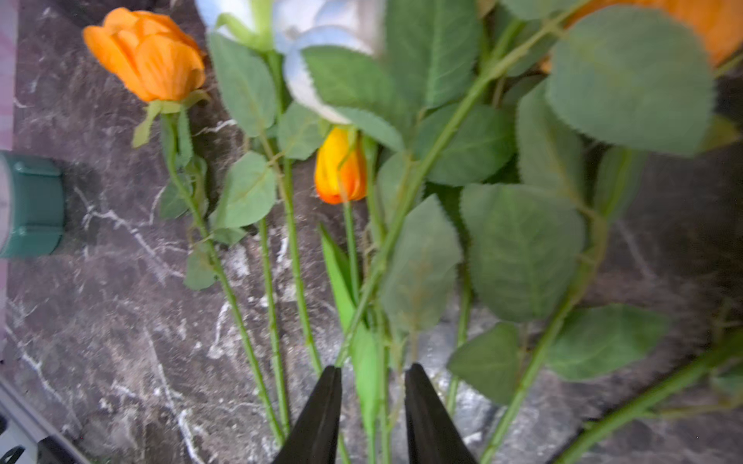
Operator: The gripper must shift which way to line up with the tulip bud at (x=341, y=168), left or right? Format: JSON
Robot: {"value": "left"}
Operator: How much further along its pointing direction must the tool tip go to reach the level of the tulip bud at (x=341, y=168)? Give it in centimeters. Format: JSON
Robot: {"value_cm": 8.1}
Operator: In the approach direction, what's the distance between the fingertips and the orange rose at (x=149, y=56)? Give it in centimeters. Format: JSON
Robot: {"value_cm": 16.3}
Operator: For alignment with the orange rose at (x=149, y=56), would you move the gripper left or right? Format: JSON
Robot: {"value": "left"}
